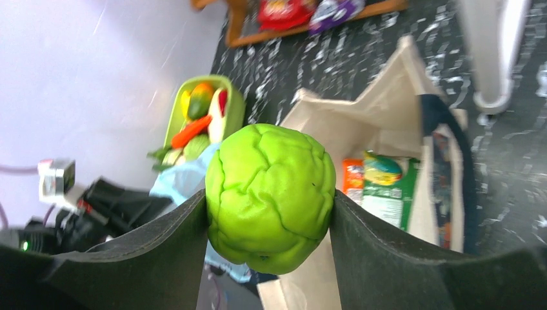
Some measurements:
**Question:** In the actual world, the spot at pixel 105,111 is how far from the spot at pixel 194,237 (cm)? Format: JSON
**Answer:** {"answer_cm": 78.2}

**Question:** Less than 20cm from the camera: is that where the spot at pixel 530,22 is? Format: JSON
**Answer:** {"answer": false}

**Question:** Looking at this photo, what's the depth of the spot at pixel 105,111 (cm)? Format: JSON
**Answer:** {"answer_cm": 74.9}

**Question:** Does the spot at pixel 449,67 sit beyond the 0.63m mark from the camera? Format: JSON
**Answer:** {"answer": false}

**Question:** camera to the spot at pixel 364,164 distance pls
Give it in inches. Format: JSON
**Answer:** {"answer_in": 17.4}

